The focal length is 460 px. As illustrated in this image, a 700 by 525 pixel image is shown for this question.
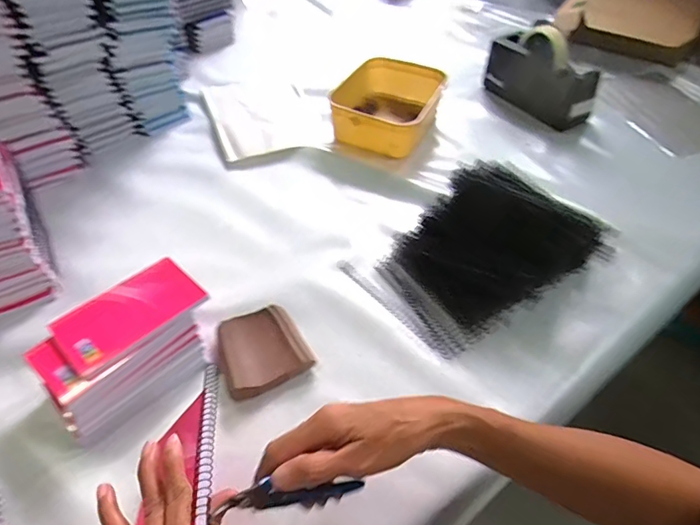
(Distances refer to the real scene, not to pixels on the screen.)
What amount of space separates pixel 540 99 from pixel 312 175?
0.483m

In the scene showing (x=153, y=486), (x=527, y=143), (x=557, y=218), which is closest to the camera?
(x=153, y=486)

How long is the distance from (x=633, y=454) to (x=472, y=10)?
114.6 cm

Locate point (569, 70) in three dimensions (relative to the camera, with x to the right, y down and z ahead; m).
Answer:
(0.366, -0.319, 0.766)

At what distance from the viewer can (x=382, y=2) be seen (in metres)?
1.294

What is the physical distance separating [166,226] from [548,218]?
0.486 metres

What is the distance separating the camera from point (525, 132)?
779 millimetres

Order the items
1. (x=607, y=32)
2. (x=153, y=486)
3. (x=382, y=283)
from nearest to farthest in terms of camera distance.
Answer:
(x=153, y=486) → (x=382, y=283) → (x=607, y=32)

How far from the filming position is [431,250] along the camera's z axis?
55.6cm

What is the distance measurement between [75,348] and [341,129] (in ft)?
1.672

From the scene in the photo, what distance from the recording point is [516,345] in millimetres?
488

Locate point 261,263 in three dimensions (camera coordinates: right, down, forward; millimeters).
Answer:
(-111, 1, 579)

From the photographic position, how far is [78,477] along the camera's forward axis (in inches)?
16.03

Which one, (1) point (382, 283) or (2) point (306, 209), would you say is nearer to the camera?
(1) point (382, 283)

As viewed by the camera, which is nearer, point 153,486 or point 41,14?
point 153,486

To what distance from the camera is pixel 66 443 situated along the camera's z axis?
1.403ft

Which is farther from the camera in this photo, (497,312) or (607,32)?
(607,32)

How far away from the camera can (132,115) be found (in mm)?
774

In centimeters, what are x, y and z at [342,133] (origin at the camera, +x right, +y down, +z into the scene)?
(-1.2, -21.4, 76.4)

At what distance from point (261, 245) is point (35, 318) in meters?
0.271

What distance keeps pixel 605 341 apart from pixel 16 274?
663 mm

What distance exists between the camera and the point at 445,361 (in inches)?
19.05

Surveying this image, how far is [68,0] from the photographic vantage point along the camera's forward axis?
0.603m
